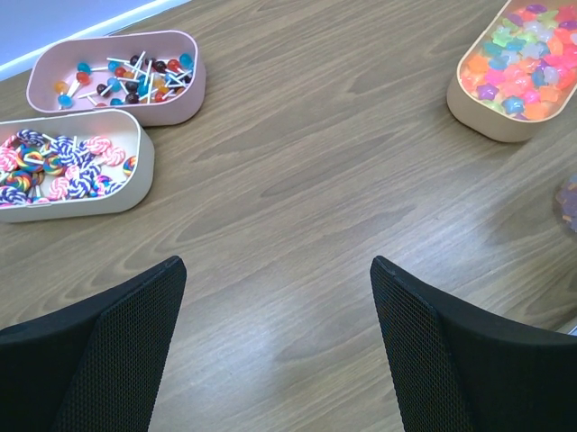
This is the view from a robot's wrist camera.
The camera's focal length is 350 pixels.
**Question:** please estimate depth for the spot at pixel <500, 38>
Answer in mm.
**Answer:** 386 millimetres

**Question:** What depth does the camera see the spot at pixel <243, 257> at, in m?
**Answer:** 0.340 metres

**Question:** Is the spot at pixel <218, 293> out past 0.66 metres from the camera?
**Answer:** no

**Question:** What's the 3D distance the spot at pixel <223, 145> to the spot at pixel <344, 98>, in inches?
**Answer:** 5.7 inches

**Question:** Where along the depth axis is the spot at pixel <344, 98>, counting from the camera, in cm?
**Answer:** 39.3 centimetres

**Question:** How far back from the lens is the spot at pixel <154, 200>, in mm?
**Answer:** 370 millimetres

